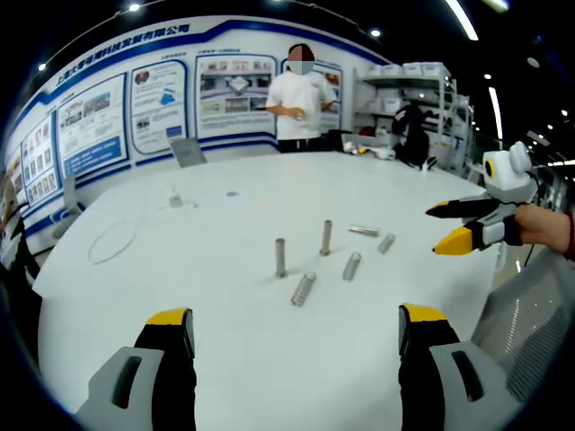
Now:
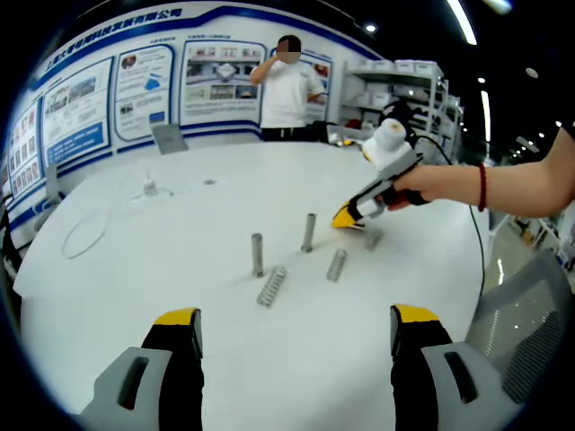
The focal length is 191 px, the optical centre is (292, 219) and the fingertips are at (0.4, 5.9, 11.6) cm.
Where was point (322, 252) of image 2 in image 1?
[338, 255]
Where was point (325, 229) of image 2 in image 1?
[341, 234]
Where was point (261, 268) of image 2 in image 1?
[284, 270]
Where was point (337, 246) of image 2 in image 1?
[352, 250]
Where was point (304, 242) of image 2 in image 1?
[322, 247]
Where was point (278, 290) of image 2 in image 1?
[308, 292]
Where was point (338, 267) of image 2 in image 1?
[353, 268]
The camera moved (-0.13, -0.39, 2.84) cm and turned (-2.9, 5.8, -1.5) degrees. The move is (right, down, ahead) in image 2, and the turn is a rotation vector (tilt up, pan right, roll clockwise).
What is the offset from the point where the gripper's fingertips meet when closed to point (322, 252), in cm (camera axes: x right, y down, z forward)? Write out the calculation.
In image 1: (338, 255)
Lens distortion: small
With the camera's turn undone = (338, 255) rotated by (2.9, -5.8, 1.5) degrees = (317, 245)
Parallax in y = 245 - 252 = -7 px, too small to triangulate
Depth by eye: about 27.5 cm
Right of the camera = (x - centre x) * depth / focal length = (322 - 292) * 27.5 / 191 = 4.3 cm
Down from the camera = (y - centre y) * depth / focal length = (252 - 219) * 27.5 / 191 = 4.8 cm
From the fingertips = (right, down, depth) - fingertips = (4.3, 4.8, 27.5) - (0.4, 5.9, 11.6) = (3.9, -1.1, 15.9) cm
Between the fingers? no
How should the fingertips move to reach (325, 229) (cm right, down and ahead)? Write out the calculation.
In image 1: (341, 234)
Lens distortion: small
With the camera's turn undone = (341, 234) rotated by (2.9, -5.8, 1.5) degrees = (320, 225)
Parallax in x = 320 - 325 = -5 px, too small to triangulate
Depth by eye: about 33.1 cm
Right of the camera = (x - centre x) * depth / focal length = (325 - 292) * 33.1 / 191 = 5.7 cm
Down from the camera = (y - centre y) * depth / focal length = (229 - 219) * 33.1 / 191 = 1.7 cm
From the fingertips = (right, down, depth) - fingertips = (5.7, 1.7, 33.1) - (0.4, 5.9, 11.6) = (5.3, -4.2, 21.5) cm
Between the fingers? no
